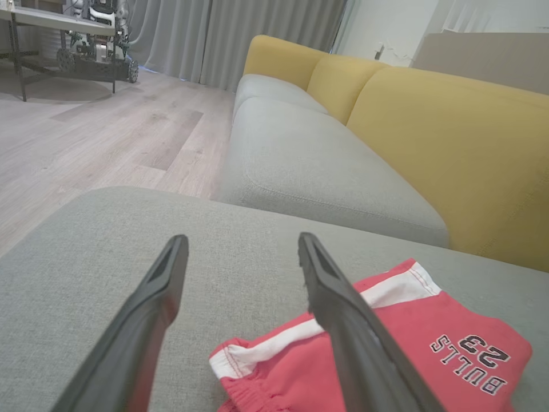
Compute the depth of the point at column 223, row 51 in camera coordinates. (Unit: metres) Number only.
=> 3.39
i need the depth for the point at column 34, row 39
(Unit: metres) Number only.
=> 2.32
Checking: how far is the point at column 360, row 265 from my camera right now (metres)? Number only.
=> 0.39
Distance of the point at column 318, row 46 relative to the point at column 354, row 274 (metres)? Number only.
=> 3.69
Give the depth of the point at column 462, row 129 relative to the camera. (Unit: metres) Number only.
=> 0.85
Where along the depth axis is the point at column 354, row 274, counting from the camera (metres)? Number only.
=> 0.36
